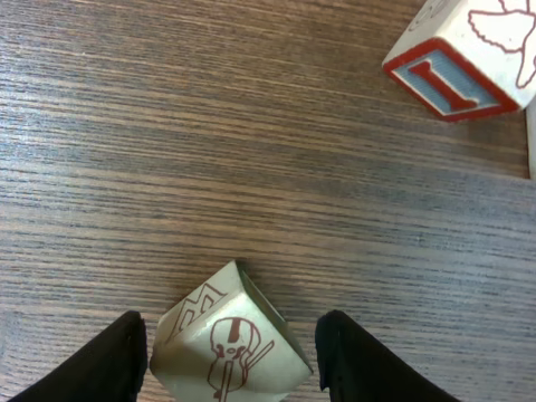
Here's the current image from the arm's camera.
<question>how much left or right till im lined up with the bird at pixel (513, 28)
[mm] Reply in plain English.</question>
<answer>Just about 66 mm right.</answer>
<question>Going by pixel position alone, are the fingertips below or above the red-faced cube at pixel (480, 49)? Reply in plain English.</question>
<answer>The fingertips appear below the red-faced cube at pixel (480, 49) in the picture.</answer>
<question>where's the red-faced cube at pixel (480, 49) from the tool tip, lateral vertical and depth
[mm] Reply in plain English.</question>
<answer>Looks like 58 mm right, 67 mm up and 21 mm forward.</answer>
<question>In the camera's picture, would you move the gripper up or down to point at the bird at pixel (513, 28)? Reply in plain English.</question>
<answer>Head up to aim at the bird at pixel (513, 28).</answer>
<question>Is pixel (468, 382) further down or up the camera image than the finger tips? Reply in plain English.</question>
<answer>Pixel (468, 382) is further down in the camera image.</answer>
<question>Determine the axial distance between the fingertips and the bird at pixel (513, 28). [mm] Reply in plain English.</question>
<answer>About 24 mm.</answer>
